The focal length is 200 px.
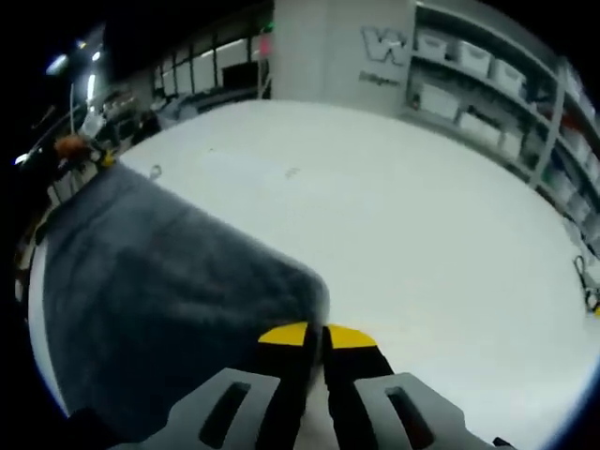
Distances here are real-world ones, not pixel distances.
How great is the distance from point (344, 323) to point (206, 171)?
283mm

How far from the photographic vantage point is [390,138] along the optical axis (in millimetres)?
407

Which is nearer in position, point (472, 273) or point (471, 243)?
point (472, 273)

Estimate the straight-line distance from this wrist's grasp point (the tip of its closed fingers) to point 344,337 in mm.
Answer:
39

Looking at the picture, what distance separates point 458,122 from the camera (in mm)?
1275

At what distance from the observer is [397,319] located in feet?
0.42

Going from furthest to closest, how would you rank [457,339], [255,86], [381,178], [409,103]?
1. [255,86]
2. [409,103]
3. [381,178]
4. [457,339]

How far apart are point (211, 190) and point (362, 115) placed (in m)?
0.56

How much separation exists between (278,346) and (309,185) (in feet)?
0.64

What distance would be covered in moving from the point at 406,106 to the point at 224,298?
188.1cm

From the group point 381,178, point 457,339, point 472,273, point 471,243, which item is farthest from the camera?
point 381,178

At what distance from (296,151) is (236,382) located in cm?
32.3

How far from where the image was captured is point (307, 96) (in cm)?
204.8

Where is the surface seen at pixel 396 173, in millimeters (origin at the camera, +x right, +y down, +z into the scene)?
(128, -91, 276)

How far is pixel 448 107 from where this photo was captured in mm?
1244

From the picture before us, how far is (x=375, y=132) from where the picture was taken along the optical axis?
1.397 feet

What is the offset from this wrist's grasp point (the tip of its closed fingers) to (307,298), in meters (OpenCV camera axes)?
(-0.014, -0.011, 0.003)

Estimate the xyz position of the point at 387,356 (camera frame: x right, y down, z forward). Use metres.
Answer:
(0.050, 0.083, 0.108)

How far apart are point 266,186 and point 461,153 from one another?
1.842ft

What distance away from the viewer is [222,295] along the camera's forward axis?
12.3 centimetres

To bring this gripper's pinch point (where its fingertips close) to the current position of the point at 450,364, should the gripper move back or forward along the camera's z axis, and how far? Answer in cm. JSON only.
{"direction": "back", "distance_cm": 3.1}

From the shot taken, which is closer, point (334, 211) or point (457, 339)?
point (457, 339)

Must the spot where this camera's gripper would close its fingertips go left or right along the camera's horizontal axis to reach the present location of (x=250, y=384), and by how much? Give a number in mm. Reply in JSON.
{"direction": "left", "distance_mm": 33}

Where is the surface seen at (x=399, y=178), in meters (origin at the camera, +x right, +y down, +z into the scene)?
(0.129, -0.081, 0.266)

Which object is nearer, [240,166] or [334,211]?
[334,211]

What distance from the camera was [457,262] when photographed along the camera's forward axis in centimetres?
16.3

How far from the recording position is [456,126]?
1.24m
